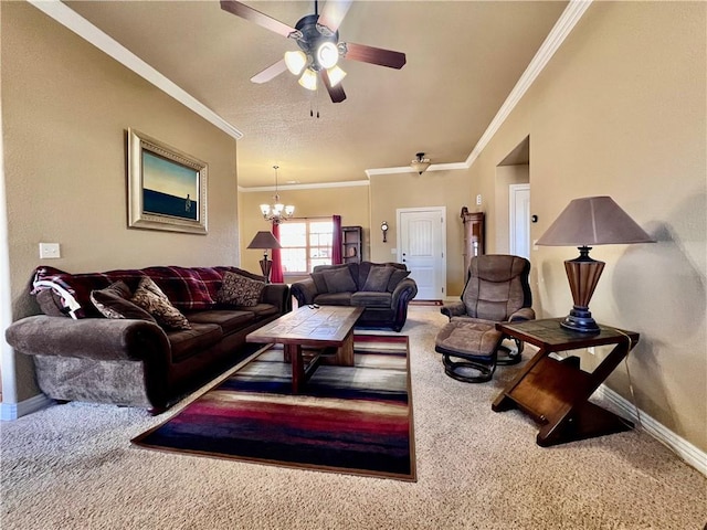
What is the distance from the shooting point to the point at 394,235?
21.2ft

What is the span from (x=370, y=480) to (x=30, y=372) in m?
2.38

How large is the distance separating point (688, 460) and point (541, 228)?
79.8 inches

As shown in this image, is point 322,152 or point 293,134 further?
point 322,152

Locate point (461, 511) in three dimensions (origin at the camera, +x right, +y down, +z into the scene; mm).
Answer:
(433, 992, 1216)

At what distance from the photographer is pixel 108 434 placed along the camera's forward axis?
69.7 inches

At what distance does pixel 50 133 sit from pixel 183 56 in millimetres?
1250

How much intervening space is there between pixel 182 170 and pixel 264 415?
9.40ft

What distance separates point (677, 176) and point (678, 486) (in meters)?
1.44

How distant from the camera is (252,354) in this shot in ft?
10.3

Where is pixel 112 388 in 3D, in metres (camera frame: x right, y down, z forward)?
(-1.57, 0.80, 1.96)

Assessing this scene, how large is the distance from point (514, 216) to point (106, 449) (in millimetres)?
4932

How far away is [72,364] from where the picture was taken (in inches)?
78.0

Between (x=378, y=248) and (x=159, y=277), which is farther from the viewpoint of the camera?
(x=378, y=248)

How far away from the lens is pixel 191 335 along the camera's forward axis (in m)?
2.29

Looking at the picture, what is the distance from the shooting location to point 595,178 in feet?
6.98

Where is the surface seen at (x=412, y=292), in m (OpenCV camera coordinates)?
(0.79, 0.36, 4.06)

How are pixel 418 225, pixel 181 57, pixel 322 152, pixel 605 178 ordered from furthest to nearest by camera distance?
pixel 418 225 > pixel 322 152 > pixel 181 57 > pixel 605 178

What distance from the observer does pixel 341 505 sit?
1.26 metres

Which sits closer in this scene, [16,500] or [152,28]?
[16,500]

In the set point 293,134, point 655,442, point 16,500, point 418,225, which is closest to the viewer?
point 16,500

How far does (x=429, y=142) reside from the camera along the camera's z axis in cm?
491

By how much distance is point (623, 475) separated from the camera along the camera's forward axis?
140 centimetres
